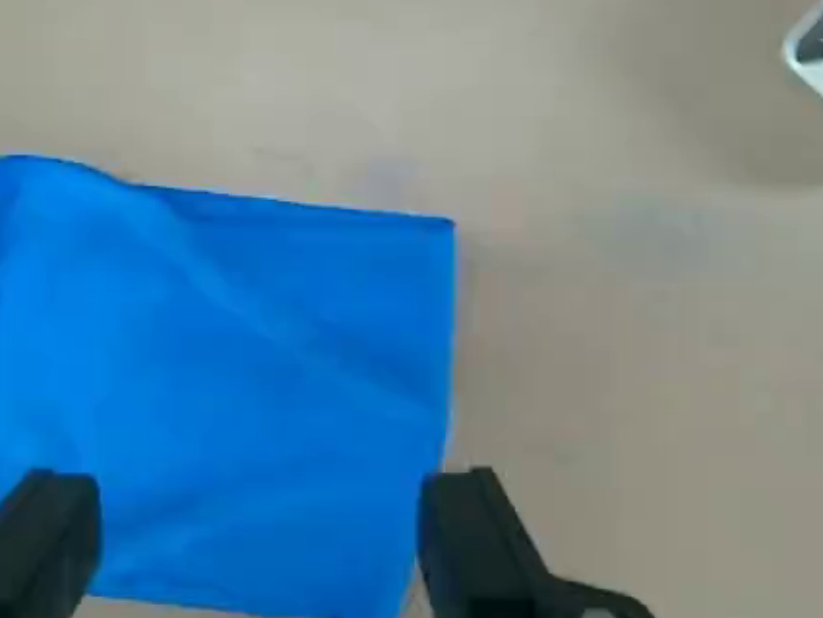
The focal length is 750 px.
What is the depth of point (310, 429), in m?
0.597
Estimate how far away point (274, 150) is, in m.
0.576
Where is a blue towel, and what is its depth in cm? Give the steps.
Location: (235, 357)
Endpoints: (165, 601), (227, 195)
Apparent size = √((227 − 165)² + (601 − 195)²) = 411 px
Physical size ≈ 34.1 cm
Distance = focal length × physical size ÷ apparent size = 750 × 34.1 ÷ 411 = 62.2 cm
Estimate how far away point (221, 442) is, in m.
0.599
